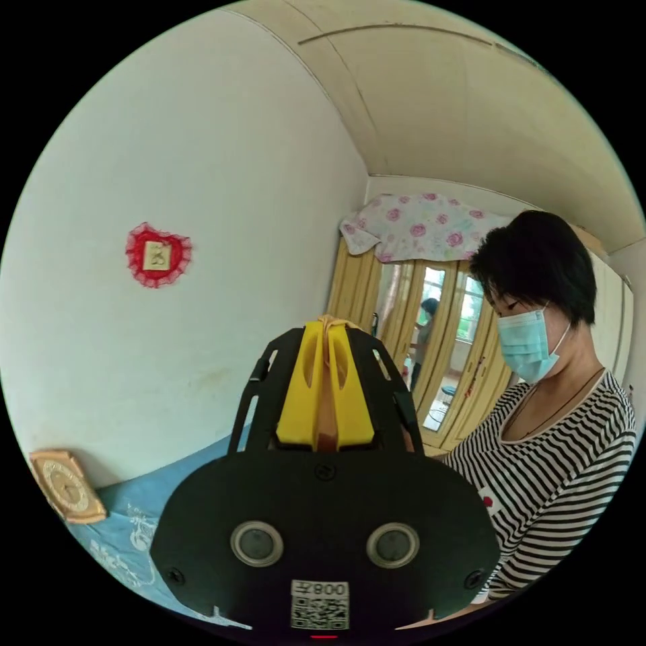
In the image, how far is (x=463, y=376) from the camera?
1884 mm

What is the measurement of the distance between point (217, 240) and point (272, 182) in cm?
70.3

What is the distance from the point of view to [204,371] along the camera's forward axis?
122.5 centimetres

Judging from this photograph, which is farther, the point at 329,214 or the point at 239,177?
the point at 329,214

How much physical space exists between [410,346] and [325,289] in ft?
4.435

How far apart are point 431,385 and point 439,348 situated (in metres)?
0.479

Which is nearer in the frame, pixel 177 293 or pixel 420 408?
pixel 177 293

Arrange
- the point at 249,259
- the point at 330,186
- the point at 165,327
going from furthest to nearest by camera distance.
the point at 330,186, the point at 249,259, the point at 165,327

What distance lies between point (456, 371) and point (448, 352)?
26.2cm

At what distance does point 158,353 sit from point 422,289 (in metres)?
2.553

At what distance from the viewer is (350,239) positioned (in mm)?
2298

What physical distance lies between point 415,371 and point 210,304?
2.295 metres

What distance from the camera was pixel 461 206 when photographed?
1.660 m

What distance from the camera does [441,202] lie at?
178.6 cm

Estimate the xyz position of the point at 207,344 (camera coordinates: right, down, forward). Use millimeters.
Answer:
(-840, 110, 1203)

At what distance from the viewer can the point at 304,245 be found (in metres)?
1.879

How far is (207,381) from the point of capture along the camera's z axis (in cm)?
126.4

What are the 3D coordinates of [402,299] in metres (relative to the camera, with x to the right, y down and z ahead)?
(0.940, -0.360, 2.162)

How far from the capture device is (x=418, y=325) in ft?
6.994

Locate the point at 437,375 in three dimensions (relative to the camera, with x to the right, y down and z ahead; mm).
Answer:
(1385, 561, 2047)

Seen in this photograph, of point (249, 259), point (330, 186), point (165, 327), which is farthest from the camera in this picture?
point (330, 186)

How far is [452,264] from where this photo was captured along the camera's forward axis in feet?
6.092
